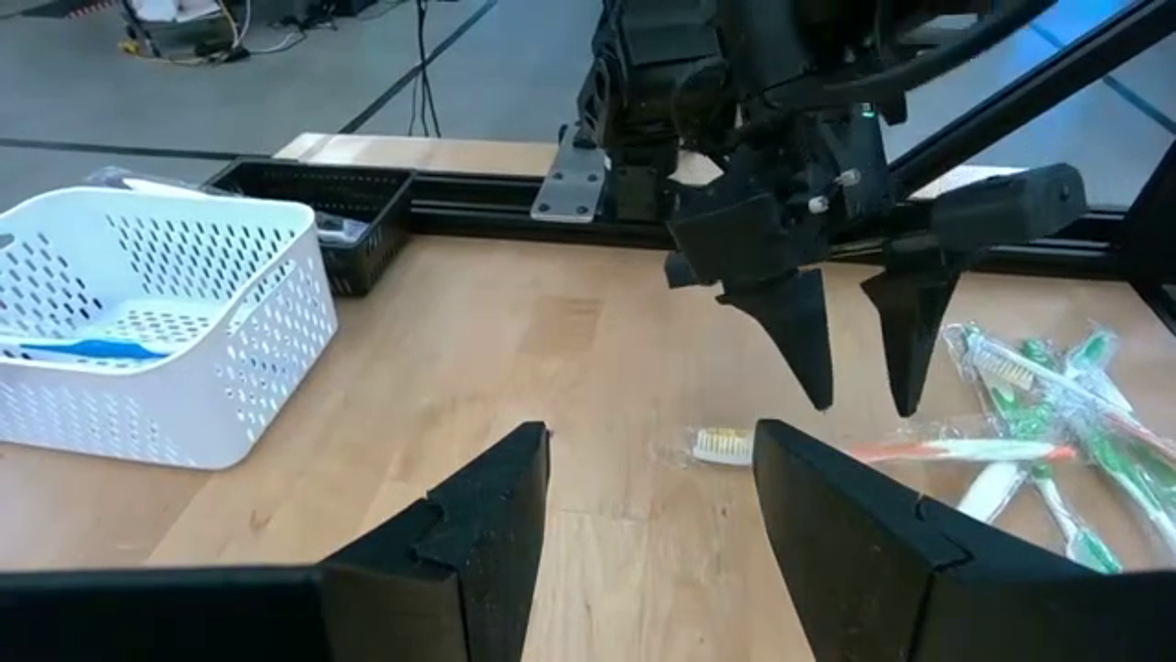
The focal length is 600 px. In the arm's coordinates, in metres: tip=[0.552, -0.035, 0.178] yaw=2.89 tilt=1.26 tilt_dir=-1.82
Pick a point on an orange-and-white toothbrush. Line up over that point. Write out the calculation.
Orange-and-white toothbrush: pixel (882, 453)
Going straight down, the gripper lands: below the picture
Gap right in the picture ≈ 0.143 m
Gap up in the picture ≈ 0.136 m
Picture right, in the arm's axes = (cos(yaw), sin(yaw)) = (cos(2.89), sin(2.89)) = (-0.969, 0.249)
Picture up, in the arm's axes = (-sin(yaw), cos(yaw)) = (-0.249, -0.969)
Move = gap right · picture right + gap up · picture up = 0.143 · (-0.969, 0.249) + 0.136 · (-0.249, -0.969) = (-0.172, -0.096) m
New position = tip + move = (0.552, -0.035) + (-0.172, -0.096) = (0.380, -0.131) m
Length of the move = √((-0.172)² + (-0.096)²) = 0.197 m
Lined up to begin with (within 0.02 m)? 0.197 ≥ 0.02, so no
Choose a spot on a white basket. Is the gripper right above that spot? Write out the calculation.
White basket: pixel (149, 322)
Going straight down, the gripper lands: below the picture
Gap right in the picture ≈ -0.312 m
Gap up in the picture ≈ 0.244 m
Picture right, in the arm's axes = (cos(yaw), sin(yaw)) = (cos(2.89), sin(2.89)) = (-0.969, 0.249)
Picture up, in the arm's axes = (-sin(yaw), cos(yaw)) = (-0.249, -0.969)
Move = gap right · picture right + gap up · picture up = -0.312 · (-0.969, 0.249) + 0.244 · (-0.249, -0.969) = (0.242, -0.314) m
New position = tip + move = (0.552, -0.035) + (0.242, -0.314) = (0.794, -0.349) m
Length of the move = √(0.242² + (-0.314)²) = 0.396 m
Lined up (within 0.02 m)? 0.396 ≥ 0.02, so no
